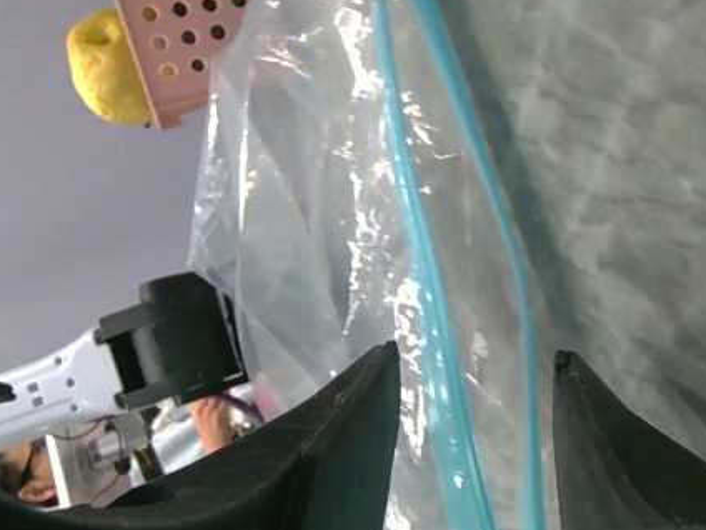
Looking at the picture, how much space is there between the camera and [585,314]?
165 millimetres

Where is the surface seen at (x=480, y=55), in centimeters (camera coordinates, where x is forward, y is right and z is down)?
(18.1, 3.2, -5.3)

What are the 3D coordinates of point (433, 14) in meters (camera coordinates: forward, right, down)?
(0.193, 0.022, -0.067)

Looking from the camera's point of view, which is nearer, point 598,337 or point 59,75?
point 598,337

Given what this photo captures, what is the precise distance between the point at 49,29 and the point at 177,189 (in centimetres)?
19.2

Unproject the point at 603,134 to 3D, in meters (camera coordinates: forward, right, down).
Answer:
(0.135, 0.049, -0.026)

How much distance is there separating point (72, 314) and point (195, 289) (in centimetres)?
39.7

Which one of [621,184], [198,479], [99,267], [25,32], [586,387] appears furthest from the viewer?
[99,267]

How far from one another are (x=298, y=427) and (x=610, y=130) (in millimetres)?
79

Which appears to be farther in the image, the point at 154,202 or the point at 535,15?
the point at 154,202

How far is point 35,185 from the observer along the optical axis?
30.65 inches

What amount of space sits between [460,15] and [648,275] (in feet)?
0.296

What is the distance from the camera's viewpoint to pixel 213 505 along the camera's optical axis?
7.0 cm

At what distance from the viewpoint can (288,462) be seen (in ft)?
0.287

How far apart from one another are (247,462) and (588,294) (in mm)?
98

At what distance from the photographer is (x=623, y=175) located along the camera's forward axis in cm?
13.2

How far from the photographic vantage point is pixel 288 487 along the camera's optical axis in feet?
0.264

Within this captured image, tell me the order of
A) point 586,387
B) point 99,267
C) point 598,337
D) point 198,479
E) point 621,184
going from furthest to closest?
1. point 99,267
2. point 598,337
3. point 621,184
4. point 586,387
5. point 198,479

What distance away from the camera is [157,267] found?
0.865 meters

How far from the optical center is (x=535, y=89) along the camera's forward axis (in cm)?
15.7

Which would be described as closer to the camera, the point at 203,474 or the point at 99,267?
the point at 203,474

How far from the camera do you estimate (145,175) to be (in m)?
0.803

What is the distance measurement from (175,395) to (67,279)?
38.0 centimetres
